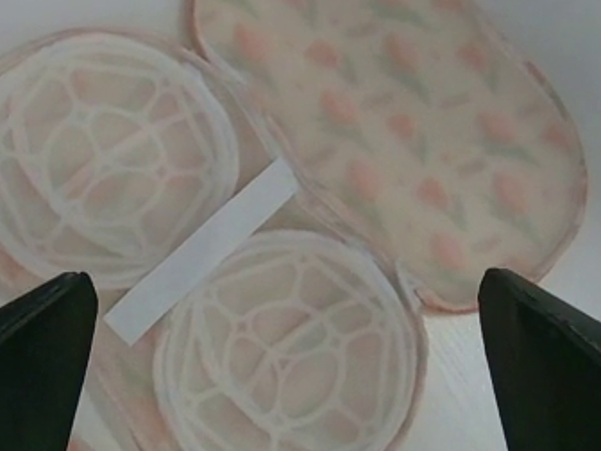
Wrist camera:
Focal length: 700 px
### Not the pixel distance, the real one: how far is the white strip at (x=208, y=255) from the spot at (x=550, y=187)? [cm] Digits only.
24.4

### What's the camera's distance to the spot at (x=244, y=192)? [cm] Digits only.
41.9

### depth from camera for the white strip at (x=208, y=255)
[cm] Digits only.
40.8

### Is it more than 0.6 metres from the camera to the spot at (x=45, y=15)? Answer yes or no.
No.

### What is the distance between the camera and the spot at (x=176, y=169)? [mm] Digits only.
422

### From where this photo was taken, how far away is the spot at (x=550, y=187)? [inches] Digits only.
19.2

